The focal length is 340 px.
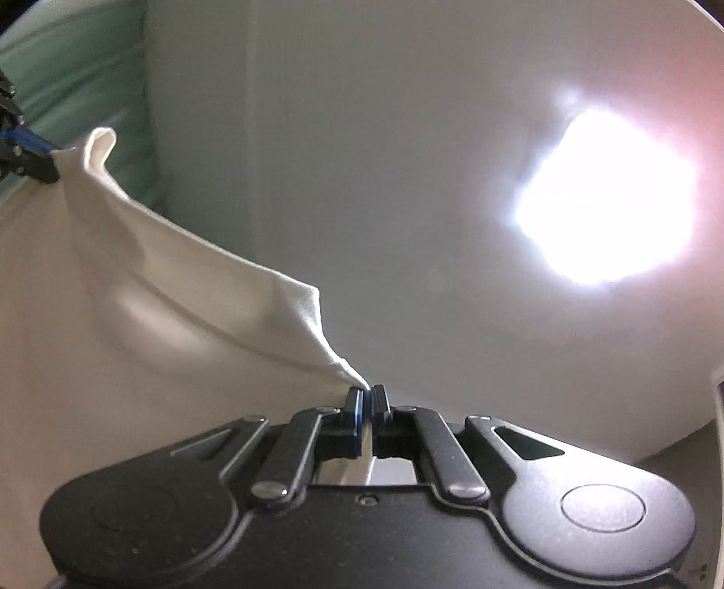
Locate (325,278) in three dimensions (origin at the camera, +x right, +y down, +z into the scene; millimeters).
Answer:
(-226, -180, 1704)

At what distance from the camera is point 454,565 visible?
4.0cm

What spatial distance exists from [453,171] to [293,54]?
2.409 ft

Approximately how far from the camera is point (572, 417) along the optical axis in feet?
5.929

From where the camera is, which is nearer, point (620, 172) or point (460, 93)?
point (620, 172)

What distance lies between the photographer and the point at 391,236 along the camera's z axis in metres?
1.373

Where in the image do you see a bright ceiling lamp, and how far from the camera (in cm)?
[602, 200], 77.6 cm

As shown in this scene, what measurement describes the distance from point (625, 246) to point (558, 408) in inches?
51.36

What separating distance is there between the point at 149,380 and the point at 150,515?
114 millimetres

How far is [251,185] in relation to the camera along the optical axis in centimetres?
142.2

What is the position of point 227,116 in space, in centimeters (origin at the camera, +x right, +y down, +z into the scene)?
(-61.9, -86.0, 118.5)

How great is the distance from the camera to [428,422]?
0.088 m

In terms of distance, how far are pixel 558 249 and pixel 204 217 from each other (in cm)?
173.6

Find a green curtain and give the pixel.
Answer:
(86, 82)

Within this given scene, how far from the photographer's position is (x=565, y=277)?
117.6cm

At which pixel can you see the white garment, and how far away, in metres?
(113, 340), 0.128 metres

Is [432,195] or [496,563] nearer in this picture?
[496,563]

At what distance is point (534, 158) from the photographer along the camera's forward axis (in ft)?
3.016

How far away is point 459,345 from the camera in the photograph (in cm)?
170.0

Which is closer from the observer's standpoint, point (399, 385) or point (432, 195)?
point (432, 195)
